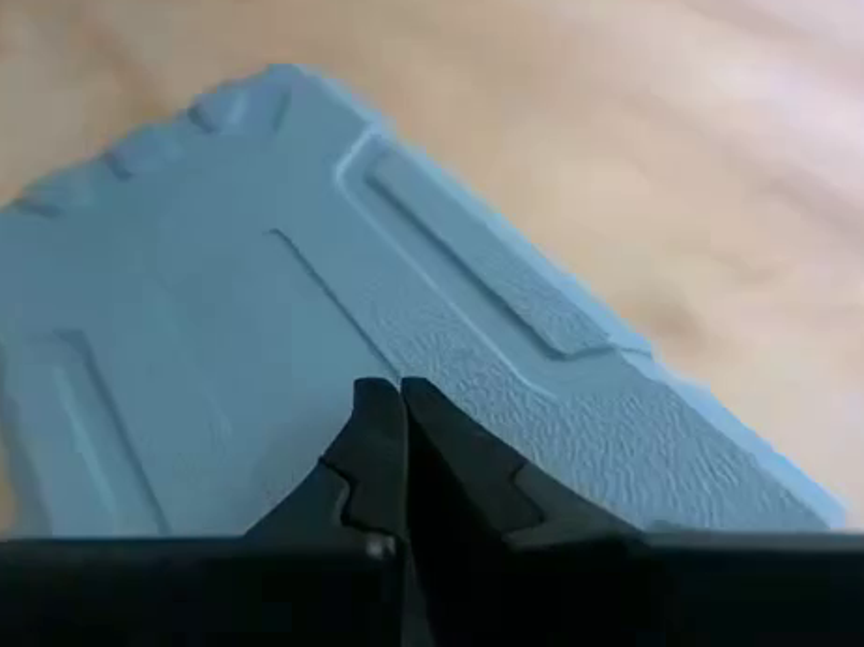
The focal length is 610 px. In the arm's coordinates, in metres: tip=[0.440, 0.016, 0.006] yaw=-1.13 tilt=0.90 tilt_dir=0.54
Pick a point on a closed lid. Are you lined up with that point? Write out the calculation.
Closed lid: at (313, 378)
Going straight down, the gripper lands at: (415, 448)
Offset right in the image ≈ -0.019 m
Offset up in the image ≈ 0.010 m
Image right, in the arm's axes = (cos(yaw), sin(yaw)) = (cos(-1.13), sin(-1.13)) = (0.427, -0.904)
Image up, in the arm's axes = (-sin(yaw), cos(yaw)) = (0.904, 0.427)
Move = offset right × image right + offset up × image up = -0.019 × (0.427, -0.904) + 0.010 × (0.904, 0.427) = (0.001, 0.021) m
Target = tip + move = (0.440, 0.016) + (0.001, 0.021) = (0.441, 0.037) m
Distance to move = √(0.001² + 0.021²) = 0.021 m
Lined up (within 0.02 m)? 0.021 ≥ 0.02, so no
